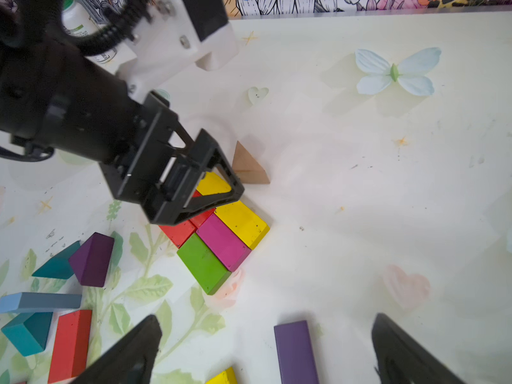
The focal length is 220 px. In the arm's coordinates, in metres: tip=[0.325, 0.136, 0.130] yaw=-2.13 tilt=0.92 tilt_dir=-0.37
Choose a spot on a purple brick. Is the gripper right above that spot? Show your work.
Purple brick: pixel (296, 352)
Spot straight below the gripper: (297, 314)
Error right in the image ~ -0.001 m
Error up in the image ~ -0.027 m
Image right, in the arm's axes = (cos(yaw), sin(yaw)) = (cos(-2.13), sin(-2.13)) = (-0.531, -0.848)
Image up, in the arm's axes = (-sin(yaw), cos(yaw)) = (0.848, -0.531)
Move = error right * image right + error up * image up = -0.001 * (-0.531, -0.848) + (-0.027) * (0.848, -0.531) = (-0.022, 0.015) m
New position = tip + move = (0.325, 0.136) + (-0.022, 0.015) = (0.303, 0.151) m
Distance to move = sqrt((-0.022)**2 + 0.015**2) = 0.027 m
Lined up (within 0.02 m)? 0.027 >= 0.02, so no
